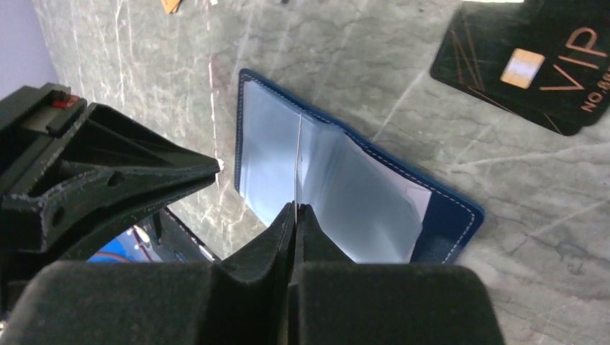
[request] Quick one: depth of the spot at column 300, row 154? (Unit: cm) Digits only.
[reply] 18.1
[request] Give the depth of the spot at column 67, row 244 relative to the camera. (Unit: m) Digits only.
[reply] 0.133
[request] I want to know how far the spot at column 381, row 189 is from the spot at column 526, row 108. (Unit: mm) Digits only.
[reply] 71
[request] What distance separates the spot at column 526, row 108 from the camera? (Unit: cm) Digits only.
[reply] 10.7
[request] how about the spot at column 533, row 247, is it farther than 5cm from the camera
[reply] yes
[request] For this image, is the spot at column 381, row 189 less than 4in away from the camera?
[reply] no
